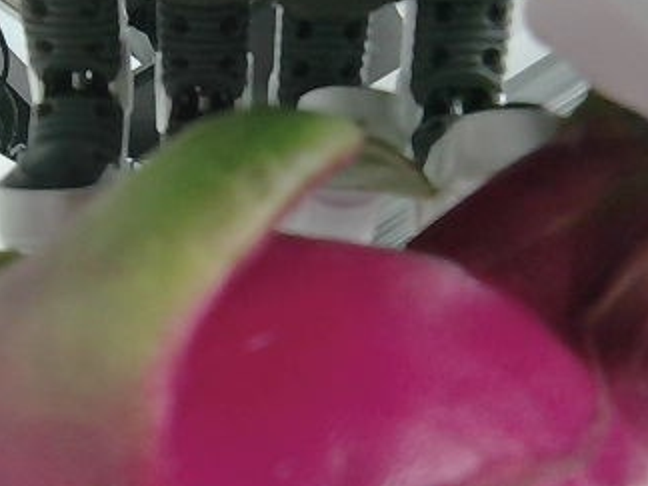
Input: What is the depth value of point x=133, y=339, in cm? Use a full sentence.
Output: Relative to the camera, point x=133, y=339 sits at a depth of 7.7 cm.
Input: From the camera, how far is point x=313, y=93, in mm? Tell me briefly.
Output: Measured from the camera, point x=313, y=93 is 152 mm away.
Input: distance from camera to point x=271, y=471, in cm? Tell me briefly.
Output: The distance between the lens and point x=271, y=471 is 7.5 cm.
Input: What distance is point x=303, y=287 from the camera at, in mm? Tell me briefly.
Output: Point x=303, y=287 is at a depth of 87 mm.
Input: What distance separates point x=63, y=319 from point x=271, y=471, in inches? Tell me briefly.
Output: The Euclidean distance from point x=63, y=319 to point x=271, y=471 measures 0.9 in.
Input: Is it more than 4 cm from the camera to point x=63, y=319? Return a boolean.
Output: True
